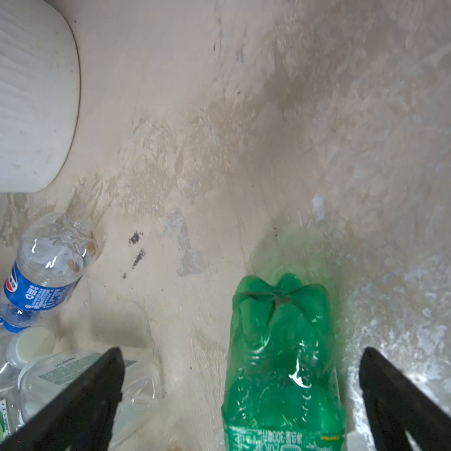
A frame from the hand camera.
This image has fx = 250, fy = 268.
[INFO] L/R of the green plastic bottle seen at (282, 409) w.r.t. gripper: Right
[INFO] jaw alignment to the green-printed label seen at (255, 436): Right: 1 cm and down: 7 cm
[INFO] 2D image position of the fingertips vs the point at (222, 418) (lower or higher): Higher
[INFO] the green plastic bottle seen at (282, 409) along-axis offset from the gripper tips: 2 cm
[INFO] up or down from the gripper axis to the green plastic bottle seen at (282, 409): Down
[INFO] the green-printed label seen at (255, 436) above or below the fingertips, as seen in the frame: Below
